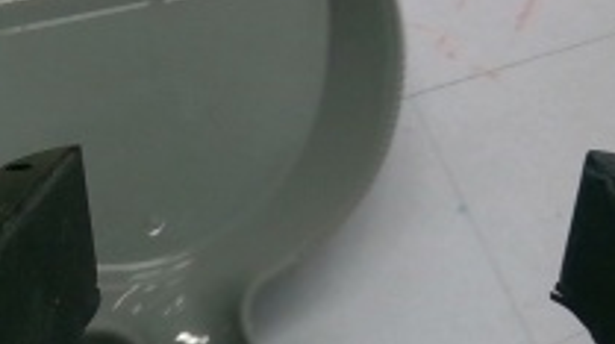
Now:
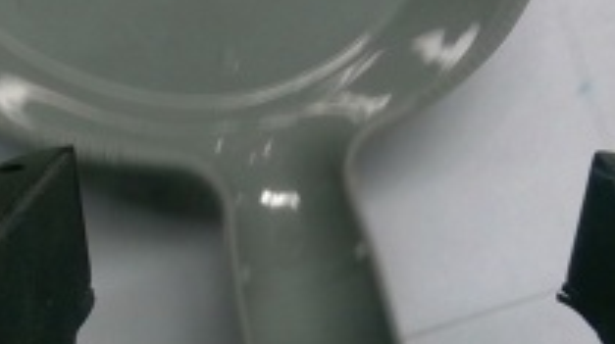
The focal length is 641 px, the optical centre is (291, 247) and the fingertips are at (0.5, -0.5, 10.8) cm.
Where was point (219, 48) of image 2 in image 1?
[145, 217]
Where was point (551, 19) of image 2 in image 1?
[427, 153]
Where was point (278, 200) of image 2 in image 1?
[193, 342]
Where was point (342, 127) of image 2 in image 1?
[241, 278]
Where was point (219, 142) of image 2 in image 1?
[136, 304]
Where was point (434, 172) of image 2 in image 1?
[338, 297]
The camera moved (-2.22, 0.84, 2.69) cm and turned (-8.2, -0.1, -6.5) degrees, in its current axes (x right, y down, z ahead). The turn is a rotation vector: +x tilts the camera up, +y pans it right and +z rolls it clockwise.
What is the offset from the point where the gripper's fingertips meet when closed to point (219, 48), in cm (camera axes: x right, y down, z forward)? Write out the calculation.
Same point in image 1: (145, 217)
Lens distortion: small
Corrected for the turn = (145, 217) rotated by (8.2, 0.1, 6.5) degrees = (153, 107)
Shift in x = 153 − 219 = -66 px
Pixels from centre = 153 − 291 = -138 px
Depth = (focal length × move right − pixels from centre × move ahead) ÷ shift = (641 × (-2.22) − (-138) × 2.69) ÷ (-66) = (-1423.02 − (-371.22)) ÷ (-66) = -1051.8 ÷ (-66) = 15.9 cm
Right of the camera = (x − centre x) × depth ÷ focal length = (219 − 291) × 15.9 ÷ 641 = -1.8 cm
Down from the camera = (y − centre y) × depth ÷ focal length = (48 − 247) × 15.9 ÷ 641 = -4.9 cm
From the fingertips = (right, down, depth) − fingertips = (-1.8, -4.9, 15.9) − (0.5, -0.5, 10.8) = (-2.3, -4.4, 5.1) cm
Is that point where the fingertips would close? no
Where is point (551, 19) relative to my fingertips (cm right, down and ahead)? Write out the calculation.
Same point in image 1: (427, 153)
Lens distortion: small
Corrected for the turn = (427, 153) rotated by (8.2, 0.1, 6.5) degrees = (448, 74)
Shift in x = 448 − 551 = -103 px
Pixels from centre = 448 − 291 = 157 px
Depth = (focal length × move right − pixels from centre × move ahead) ÷ shift = (641 × (-2.22) − 157 × 2.69) ÷ (-103) = (-1423.02 − 422.33) ÷ (-103) = -1845.35 ÷ (-103) = 17.9 cm
Right of the camera = (x − centre x) × depth ÷ focal length = (551 − 291) × 17.9 ÷ 641 = 7.3 cm
Down from the camera = (y − centre y) × depth ÷ focal length = (19 − 247) × 17.9 ÷ 641 = -6.4 cm
From the fingertips = (right, down, depth) − fingertips = (7.3, -6.4, 17.9) − (0.5, -0.5, 10.8) = (6.8, -5.9, 7.1) cm
Is that point where the fingertips would close? no
